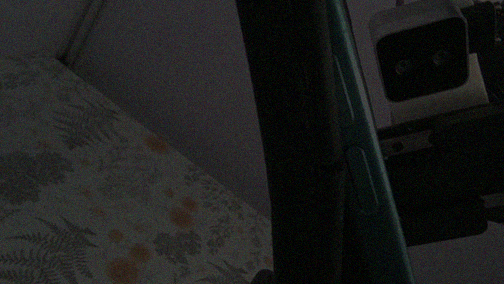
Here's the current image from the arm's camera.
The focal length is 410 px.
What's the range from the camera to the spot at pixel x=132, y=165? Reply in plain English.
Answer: About 683mm from the camera.
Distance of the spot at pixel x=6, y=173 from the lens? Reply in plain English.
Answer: It's 538mm away.
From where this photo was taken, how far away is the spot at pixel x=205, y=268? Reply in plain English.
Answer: Looks like 596mm.
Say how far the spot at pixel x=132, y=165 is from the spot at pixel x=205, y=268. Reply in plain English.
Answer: Roughly 210mm in a straight line.
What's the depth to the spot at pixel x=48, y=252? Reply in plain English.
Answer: About 487mm.
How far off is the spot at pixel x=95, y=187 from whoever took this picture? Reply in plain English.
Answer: Depth: 602mm.
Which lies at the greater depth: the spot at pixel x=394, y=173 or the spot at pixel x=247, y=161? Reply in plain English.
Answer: The farther one is the spot at pixel x=247, y=161.
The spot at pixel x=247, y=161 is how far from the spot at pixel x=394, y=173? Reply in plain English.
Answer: approx 606mm
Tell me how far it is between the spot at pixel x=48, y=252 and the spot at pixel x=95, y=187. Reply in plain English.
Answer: Somewhere around 131mm.
